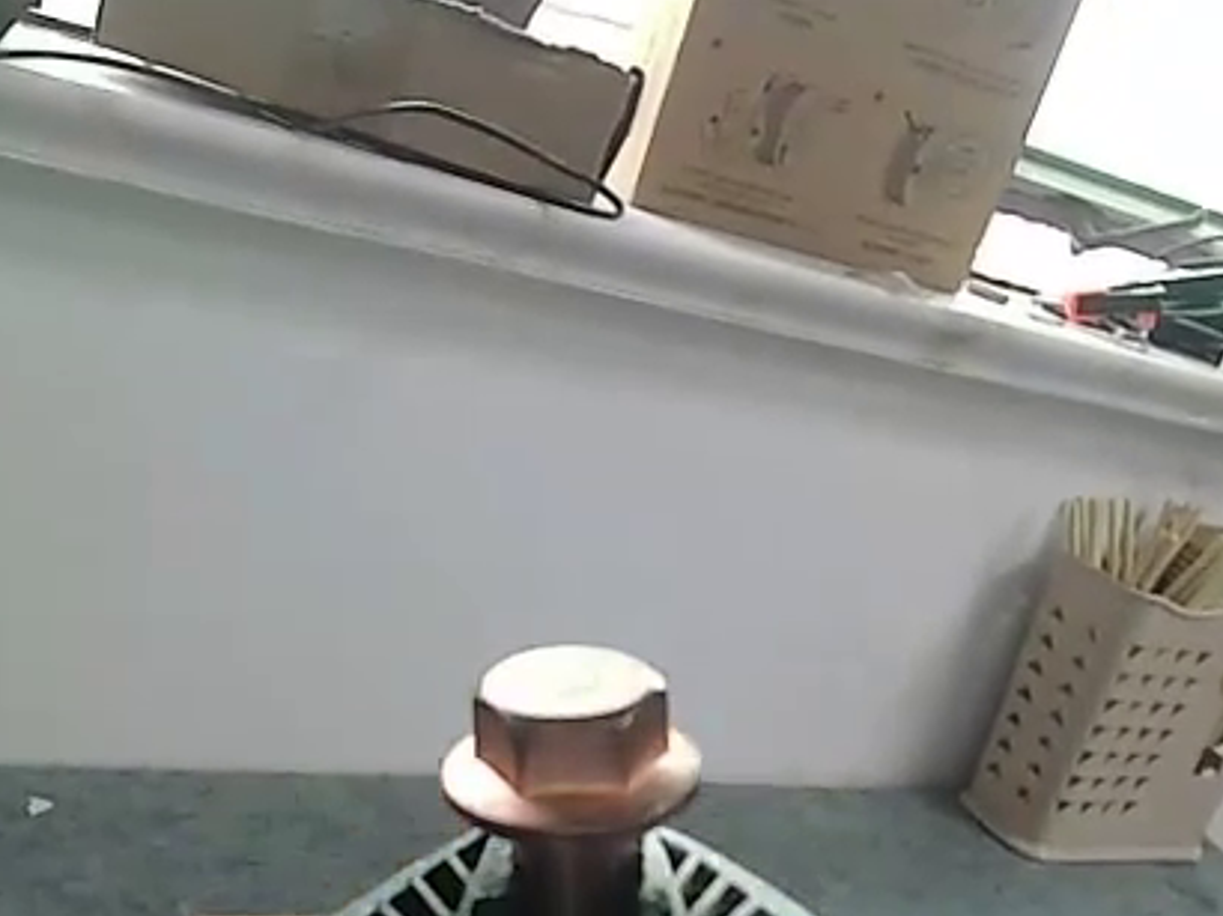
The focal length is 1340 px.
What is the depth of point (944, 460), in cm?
64.2
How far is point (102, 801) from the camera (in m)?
0.524
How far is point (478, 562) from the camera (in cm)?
57.0
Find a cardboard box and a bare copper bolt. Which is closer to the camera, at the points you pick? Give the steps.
Cardboard box: pixel (842, 93), depth: about 55.6 cm
Bare copper bolt: pixel (571, 765), depth: about 11.3 cm
Depths: 11.3 < 55.6
Answer: bare copper bolt
